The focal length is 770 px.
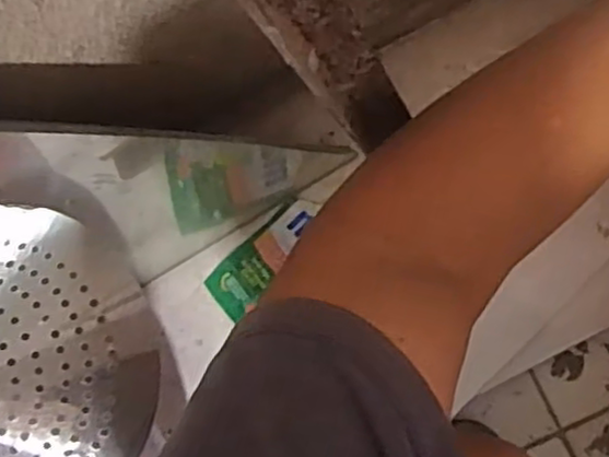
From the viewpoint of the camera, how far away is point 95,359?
1.319 feet

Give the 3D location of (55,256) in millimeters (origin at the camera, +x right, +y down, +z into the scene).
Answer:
(-129, 15, 417)

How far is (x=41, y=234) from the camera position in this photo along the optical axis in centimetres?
43.3

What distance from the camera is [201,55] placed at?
543mm

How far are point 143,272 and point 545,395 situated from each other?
0.354m

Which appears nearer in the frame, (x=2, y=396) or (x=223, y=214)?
(x=2, y=396)

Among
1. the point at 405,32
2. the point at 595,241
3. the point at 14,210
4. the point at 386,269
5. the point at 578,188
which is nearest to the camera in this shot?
the point at 386,269

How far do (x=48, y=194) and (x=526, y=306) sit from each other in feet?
1.418

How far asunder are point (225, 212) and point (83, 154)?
18.7 centimetres

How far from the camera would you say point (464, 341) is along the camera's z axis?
29.1cm

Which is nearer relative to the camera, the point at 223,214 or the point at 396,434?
the point at 396,434

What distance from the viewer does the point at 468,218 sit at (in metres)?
0.287

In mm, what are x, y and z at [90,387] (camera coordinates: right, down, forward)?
(-108, 81, 401)

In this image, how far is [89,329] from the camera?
15.92 inches

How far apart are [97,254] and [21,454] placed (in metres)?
0.106

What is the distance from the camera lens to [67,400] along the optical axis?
0.398 meters

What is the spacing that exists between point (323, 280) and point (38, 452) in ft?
0.672

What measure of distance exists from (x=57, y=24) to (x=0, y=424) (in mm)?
213

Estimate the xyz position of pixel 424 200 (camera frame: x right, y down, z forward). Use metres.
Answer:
(0.045, -0.010, 0.287)

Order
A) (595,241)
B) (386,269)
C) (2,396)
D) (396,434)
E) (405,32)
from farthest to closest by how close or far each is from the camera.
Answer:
(405,32) > (595,241) > (2,396) > (386,269) > (396,434)

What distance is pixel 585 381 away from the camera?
608mm

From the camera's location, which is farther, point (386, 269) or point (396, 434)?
point (386, 269)

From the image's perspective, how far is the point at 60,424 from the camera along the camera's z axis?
397 mm
